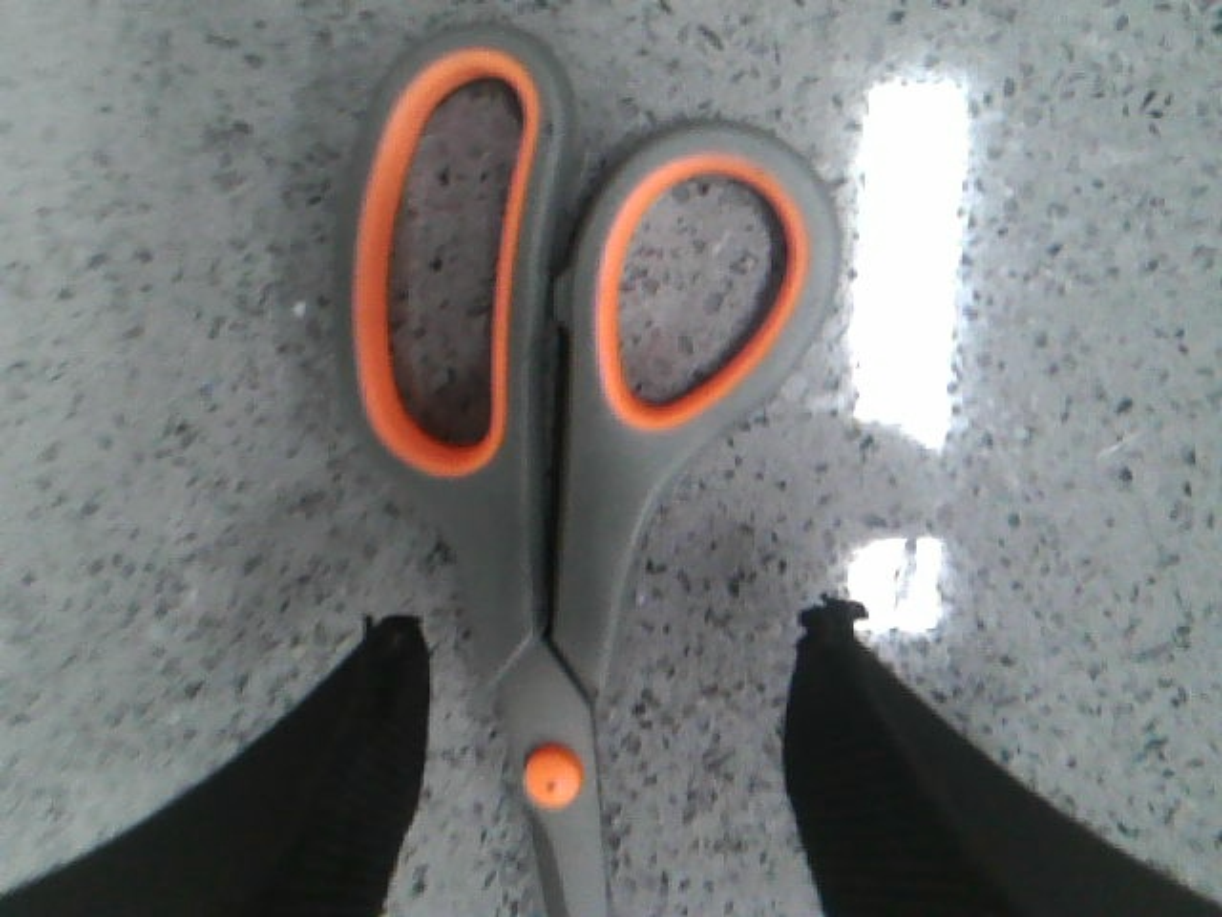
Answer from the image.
If I'm looking through this camera, how far away is the orange pivot seen at (x=554, y=776)? Answer in cm. Format: JSON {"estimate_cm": 16.2}
Quick check: width of the orange pivot seen at (x=554, y=776)? Answer in cm. Format: JSON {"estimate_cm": 1.0}
